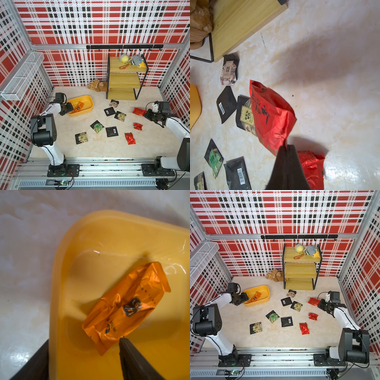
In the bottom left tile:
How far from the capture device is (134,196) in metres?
0.17

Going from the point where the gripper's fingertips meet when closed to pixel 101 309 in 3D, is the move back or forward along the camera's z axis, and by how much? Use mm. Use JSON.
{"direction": "forward", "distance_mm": 42}

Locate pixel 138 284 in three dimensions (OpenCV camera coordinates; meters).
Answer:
(0.057, 0.000, 0.146)

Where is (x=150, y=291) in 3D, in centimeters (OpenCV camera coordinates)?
(7.4, 0.7, 14.8)

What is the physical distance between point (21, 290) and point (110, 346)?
0.12m

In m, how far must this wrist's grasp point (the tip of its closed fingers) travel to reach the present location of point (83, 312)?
0.05

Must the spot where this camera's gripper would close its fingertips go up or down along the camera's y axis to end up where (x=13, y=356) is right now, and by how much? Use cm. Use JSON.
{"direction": "down", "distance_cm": 3.2}

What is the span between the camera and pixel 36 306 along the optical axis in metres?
0.13

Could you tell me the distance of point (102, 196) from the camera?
151 mm

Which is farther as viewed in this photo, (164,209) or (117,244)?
(164,209)

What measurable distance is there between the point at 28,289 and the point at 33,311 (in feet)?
0.08

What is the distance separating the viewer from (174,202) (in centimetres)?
19.8

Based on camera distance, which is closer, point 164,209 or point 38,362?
point 38,362

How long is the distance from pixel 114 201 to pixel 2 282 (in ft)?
0.59

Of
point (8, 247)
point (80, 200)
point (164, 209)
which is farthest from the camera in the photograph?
point (164, 209)

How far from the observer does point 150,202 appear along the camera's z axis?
0.18 m

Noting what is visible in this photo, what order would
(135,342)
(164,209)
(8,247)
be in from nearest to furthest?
(8,247)
(135,342)
(164,209)

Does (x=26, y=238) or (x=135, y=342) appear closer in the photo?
(x=26, y=238)

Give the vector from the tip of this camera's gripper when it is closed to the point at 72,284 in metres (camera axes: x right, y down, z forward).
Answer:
(-0.022, -0.051, 0.039)

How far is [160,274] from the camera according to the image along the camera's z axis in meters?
0.15

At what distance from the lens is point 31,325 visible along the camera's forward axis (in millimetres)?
128

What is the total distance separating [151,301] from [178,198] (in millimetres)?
188

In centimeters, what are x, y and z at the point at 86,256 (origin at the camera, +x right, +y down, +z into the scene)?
(-1.1, -3.5, 14.0)

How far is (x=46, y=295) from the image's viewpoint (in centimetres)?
13.2

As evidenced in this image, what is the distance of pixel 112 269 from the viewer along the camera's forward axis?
153 millimetres

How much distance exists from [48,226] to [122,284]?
4.69 inches

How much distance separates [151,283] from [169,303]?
75 mm
